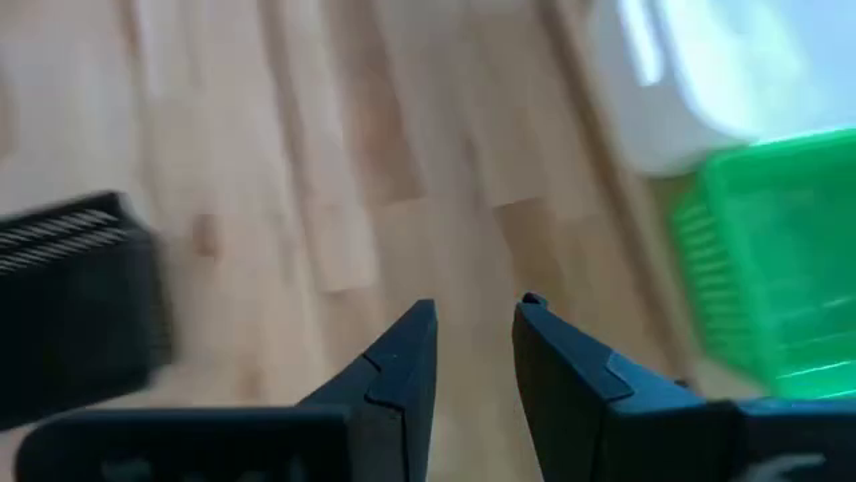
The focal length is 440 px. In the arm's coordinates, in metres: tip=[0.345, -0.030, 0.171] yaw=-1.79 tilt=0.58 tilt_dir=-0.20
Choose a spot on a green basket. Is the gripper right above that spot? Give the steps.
Green basket: at (765, 216)
Where the gripper would land: (454, 331)
Offset right in the picture ≈ 0.182 m
Offset up in the picture ≈ 0.066 m
Picture right, in the arm's axes = (cos(yaw), sin(yaw)) = (cos(-1.79), sin(-1.79)) = (-0.217, -0.976)
Picture up, in the arm's axes = (-sin(yaw), cos(yaw)) = (0.976, -0.217)
Move = offset right × picture right + offset up × picture up = 0.182 × (-0.217, -0.976) + 0.066 × (0.976, -0.217) = (0.025, -0.192) m
Goal = tip + move = (0.345, -0.030) + (0.025, -0.192) = (0.370, -0.222) m
Length of the move = √(0.025² + (-0.192)²) = 0.194 m
Lined up (within 0.02 m)? 0.194 ≥ 0.02, so no
